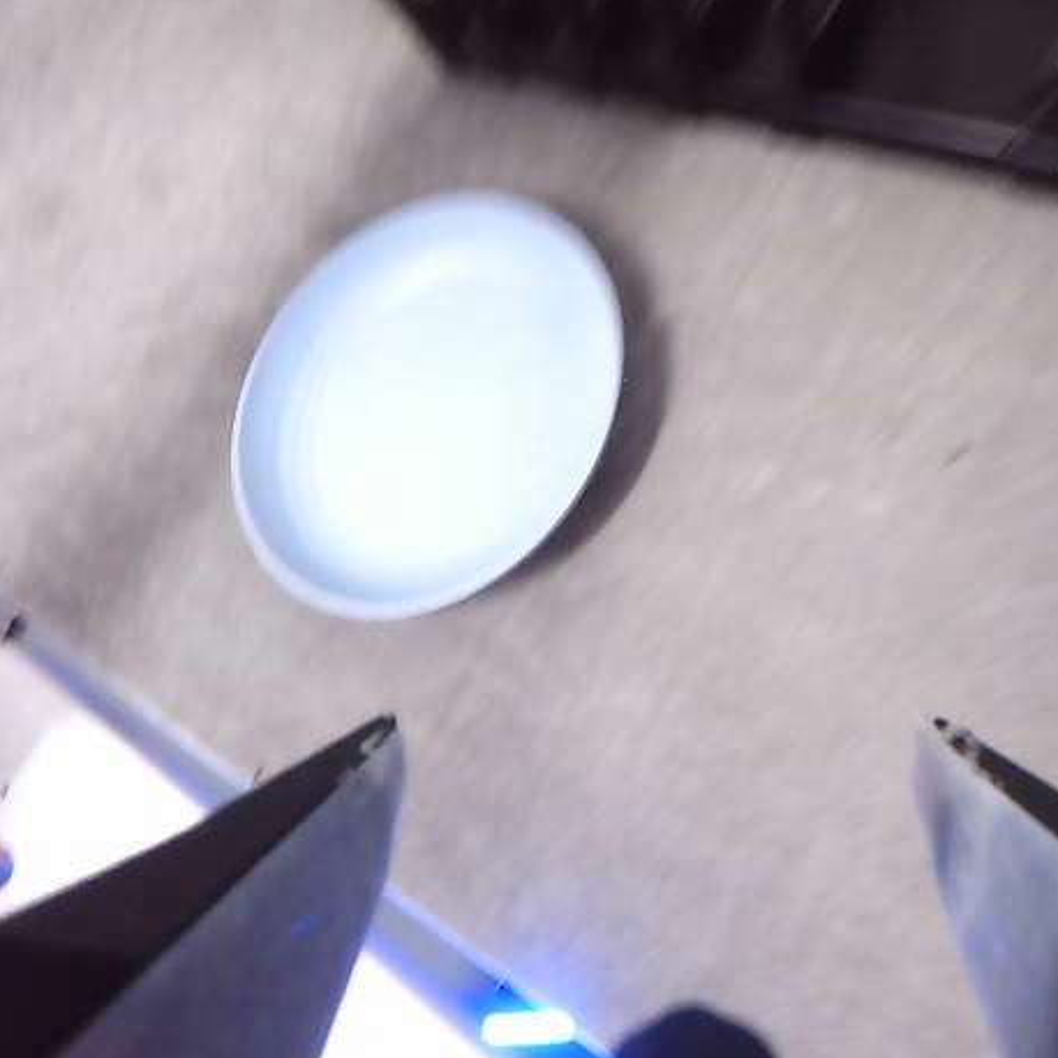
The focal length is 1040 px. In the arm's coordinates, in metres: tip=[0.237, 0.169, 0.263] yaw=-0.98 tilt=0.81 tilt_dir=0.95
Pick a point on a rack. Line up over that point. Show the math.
Rack: at (890, 58)
Spot straight below the gripper: (928, 874)
Error right in the picture ~ 0.013 m, after correcting for the viewing angle (in raw pixels, the point is left of the landing spot)
Error up in the picture ~ 0.331 m
Picture right, in the arm's axes = (cos(yaw), sin(yaw)) = (cos(-0.98), sin(-0.98)) = (0.557, -0.830)
Picture up, in the arm's axes = (-sin(yaw), cos(yaw)) = (0.830, 0.557)
Move = error right * picture right + error up * picture up = 0.013 * (0.557, -0.830) + 0.331 * (0.830, 0.557) = (0.282, 0.174) m
New position = tip + move = (0.237, 0.169) + (0.282, 0.174) = (0.519, 0.343) m
Length of the move = sqrt(0.282**2 + 0.174**2) = 0.331 m
Already lined up (within 0.02 m)? 0.331 >= 0.02, so no
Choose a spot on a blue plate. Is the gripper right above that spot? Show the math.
Blue plate: at (430, 405)
Spot straight below the gripper: (928, 874)
Error right in the picture ~ -0.210 m
Error up in the picture ~ 0.212 m
Picture right, in the arm's axes = (cos(yaw), sin(yaw)) = (cos(-0.98), sin(-0.98)) = (0.557, -0.830)
Picture up, in the arm's axes = (-sin(yaw), cos(yaw)) = (0.830, 0.557)
Move = error right * picture right + error up * picture up = -0.210 * (0.557, -0.830) + 0.212 * (0.830, 0.557) = (0.059, 0.292) m
New position = tip + move = (0.237, 0.169) + (0.059, 0.292) = (0.296, 0.461) m
Length of the move = sqrt(0.059**2 + 0.292**2) = 0.298 m
Lined up (within 0.02 m)? 0.298 >= 0.02, so no
